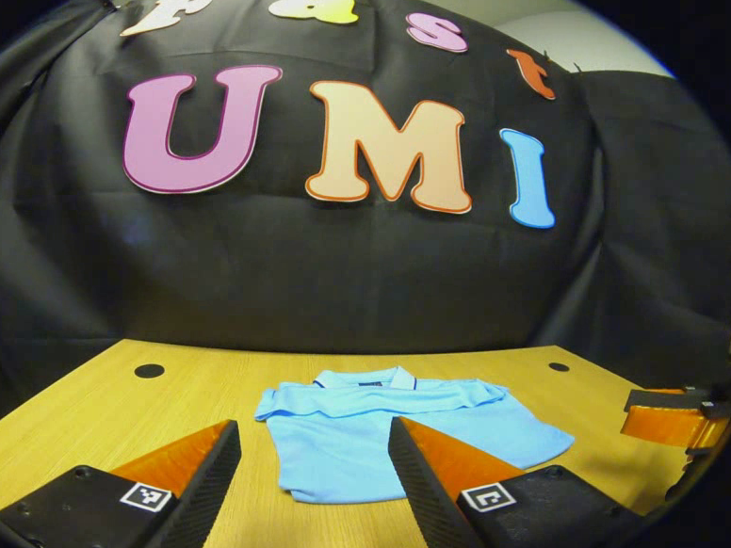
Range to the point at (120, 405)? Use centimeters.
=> 26.2 centimeters
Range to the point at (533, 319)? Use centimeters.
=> 66.6 centimeters
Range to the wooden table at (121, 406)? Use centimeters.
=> 26.1 centimeters
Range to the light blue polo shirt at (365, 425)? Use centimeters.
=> 33.9 centimeters
